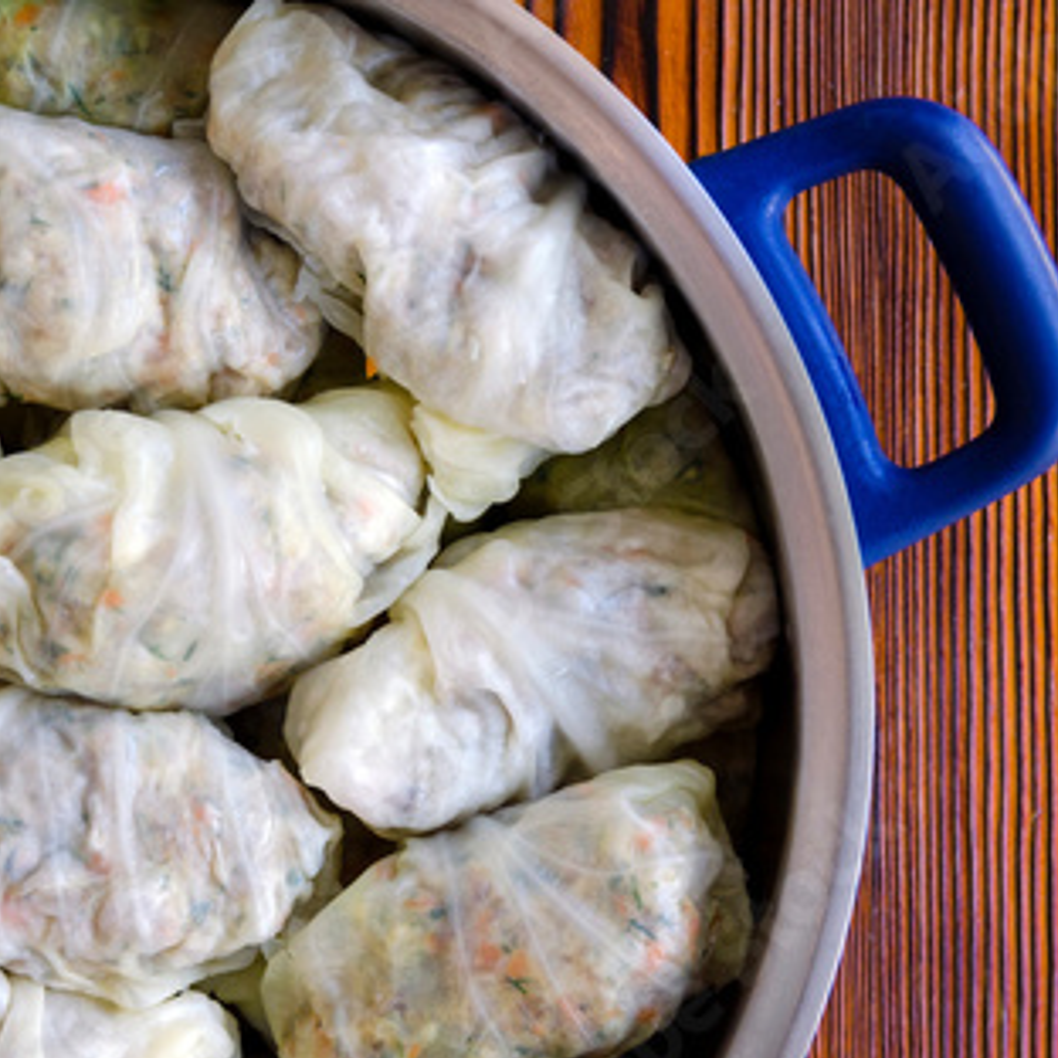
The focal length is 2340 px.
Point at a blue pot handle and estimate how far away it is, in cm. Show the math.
Position in the image: (974, 272)
Edges: (835, 113), (1005, 493)
Size in pixels = sqrt((1005 - 835)**2 + (493 - 113)**2) = 416 px
Physical size ~ 7.9 cm
Distance from the camera = focal length * physical size / size in pixels = 2340 * 7.9 / 416 = 44.4 cm
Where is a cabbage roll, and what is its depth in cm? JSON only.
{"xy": [174, 547], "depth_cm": 43.8}
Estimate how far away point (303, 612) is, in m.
0.447
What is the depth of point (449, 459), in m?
0.459
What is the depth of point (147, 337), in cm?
44.9
